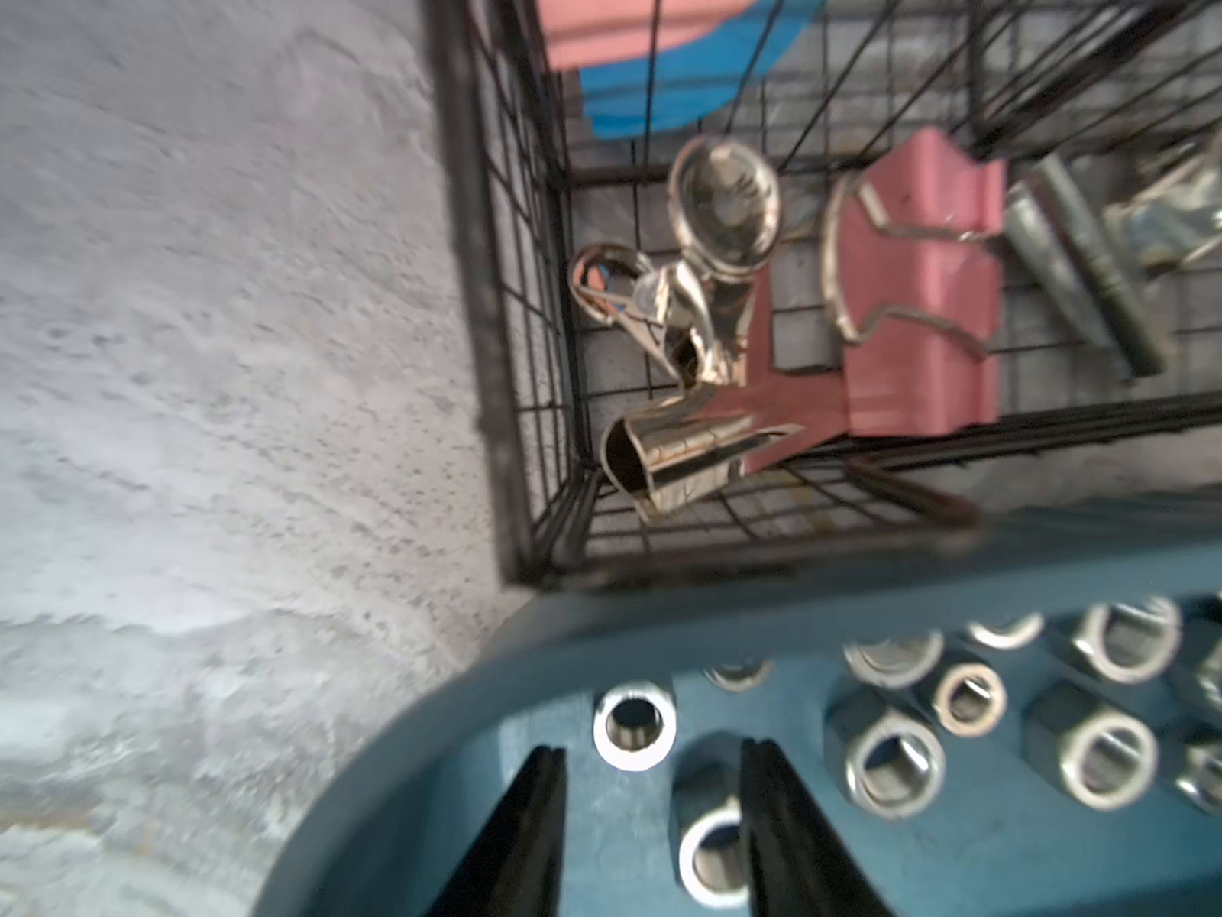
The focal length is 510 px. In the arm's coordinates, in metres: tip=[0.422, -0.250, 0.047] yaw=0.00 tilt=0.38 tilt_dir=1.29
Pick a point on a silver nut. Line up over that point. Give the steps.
Silver nut: at (1091, 750)
Going straight down, the gripper lands at: (642, 694)
Error right in the picture ≈ 0.113 m
Error up in the picture ≈ -0.019 m
Picture right, in the arm's axes = (cos(yaw), sin(yaw)) = (cos(0.00), sin(0.00)) = (1.000, 0.000)
Picture up, in the arm's axes = (-sin(yaw), cos(yaw)) = (0.000, 1.000)
Move = error right × picture right + error up × picture up = 0.113 × (1.000, 0.000) + (-0.019) × (0.000, 1.000) = (0.113, -0.019) m
New position = tip + move = (0.422, -0.250) + (0.113, -0.019) = (0.535, -0.269) m
Length of the move = √(0.113² + (-0.019)²) = 0.115 m
Already lined up (within 0.02 m)? 0.115 ≥ 0.02, so no
